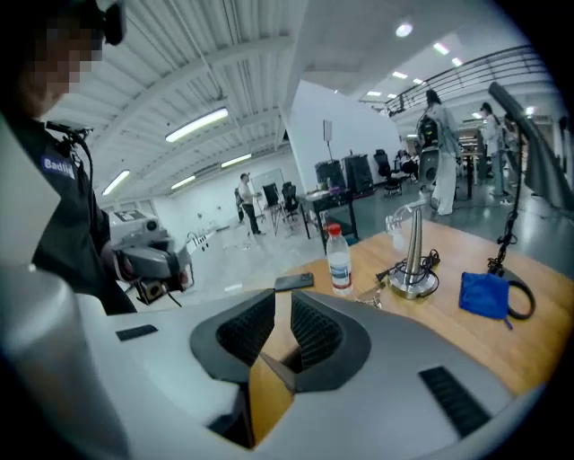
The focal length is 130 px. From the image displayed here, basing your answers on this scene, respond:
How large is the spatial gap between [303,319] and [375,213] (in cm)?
263.8

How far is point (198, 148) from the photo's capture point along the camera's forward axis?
316.0cm

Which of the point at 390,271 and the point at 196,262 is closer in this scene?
the point at 390,271

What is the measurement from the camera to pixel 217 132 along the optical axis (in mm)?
2669

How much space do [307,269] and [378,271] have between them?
0.28m

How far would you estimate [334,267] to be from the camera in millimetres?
354

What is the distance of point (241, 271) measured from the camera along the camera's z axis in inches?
91.89

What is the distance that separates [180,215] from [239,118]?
411.1cm

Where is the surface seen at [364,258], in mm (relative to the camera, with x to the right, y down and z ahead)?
(326, 126, 505)

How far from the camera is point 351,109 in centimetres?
272.1

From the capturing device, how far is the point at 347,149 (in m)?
2.99

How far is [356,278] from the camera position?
42.8cm

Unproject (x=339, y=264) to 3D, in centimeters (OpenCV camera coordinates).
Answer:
(14.6, 10.0, 34.4)

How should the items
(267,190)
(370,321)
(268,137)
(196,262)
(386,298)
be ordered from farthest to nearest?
(268,137), (267,190), (196,262), (386,298), (370,321)

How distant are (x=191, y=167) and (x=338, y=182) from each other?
488.1cm

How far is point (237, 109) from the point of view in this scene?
7.052ft

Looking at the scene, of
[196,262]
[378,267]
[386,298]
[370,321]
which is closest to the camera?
[370,321]

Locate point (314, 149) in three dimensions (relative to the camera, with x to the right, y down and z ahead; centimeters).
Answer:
(66.5, -178.8, 282.4)

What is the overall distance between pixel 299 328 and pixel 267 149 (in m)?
5.15

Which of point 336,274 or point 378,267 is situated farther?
point 378,267

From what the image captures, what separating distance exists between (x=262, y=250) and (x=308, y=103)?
3.58 m

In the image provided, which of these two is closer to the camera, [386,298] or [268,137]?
[386,298]

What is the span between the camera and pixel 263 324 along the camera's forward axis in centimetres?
8.1
